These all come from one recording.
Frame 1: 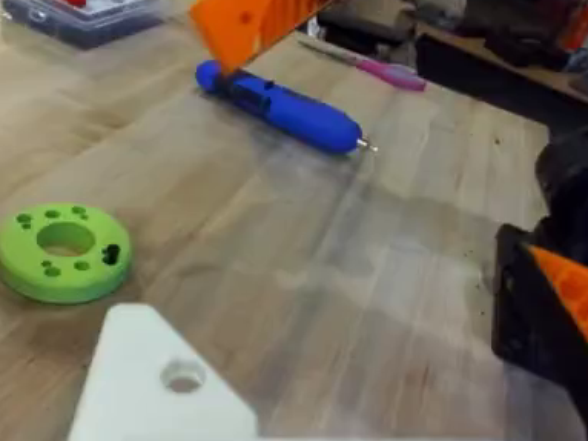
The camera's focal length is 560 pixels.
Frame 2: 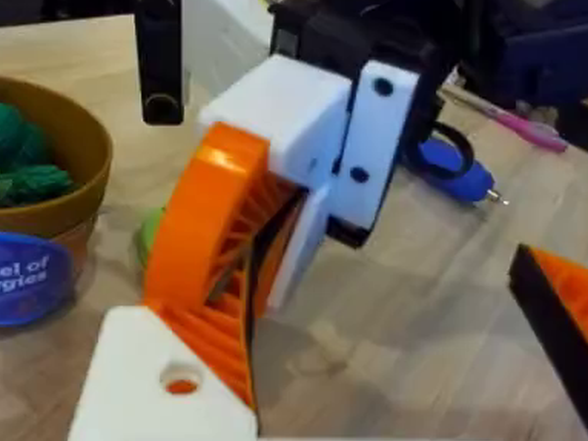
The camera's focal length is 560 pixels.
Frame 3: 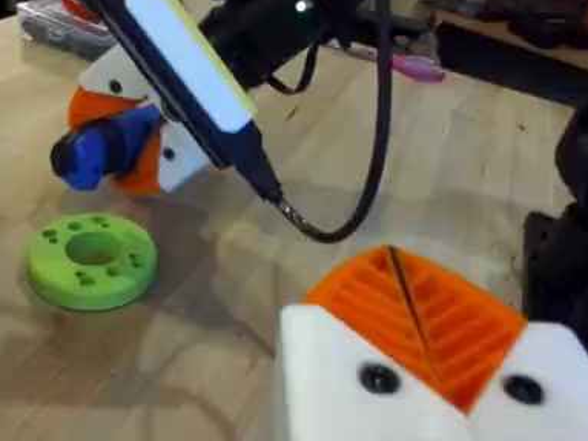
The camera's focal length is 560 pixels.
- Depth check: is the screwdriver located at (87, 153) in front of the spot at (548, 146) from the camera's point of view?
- Yep
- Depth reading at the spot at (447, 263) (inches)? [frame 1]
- 20.5 in
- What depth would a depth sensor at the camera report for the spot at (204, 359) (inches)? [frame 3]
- 13.9 in
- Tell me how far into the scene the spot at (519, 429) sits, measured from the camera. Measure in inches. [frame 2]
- 15.3 in
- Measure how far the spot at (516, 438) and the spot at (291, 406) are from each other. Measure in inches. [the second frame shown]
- 6.3 in
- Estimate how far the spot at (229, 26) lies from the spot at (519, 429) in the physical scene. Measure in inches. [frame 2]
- 12.7 in
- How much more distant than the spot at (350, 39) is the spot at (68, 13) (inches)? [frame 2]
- 95.5 in
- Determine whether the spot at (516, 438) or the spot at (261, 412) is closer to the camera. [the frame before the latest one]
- The spot at (261, 412)
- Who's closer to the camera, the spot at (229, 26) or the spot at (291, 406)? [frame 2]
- The spot at (229, 26)
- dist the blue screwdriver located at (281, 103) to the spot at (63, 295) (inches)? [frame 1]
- 13.9 in
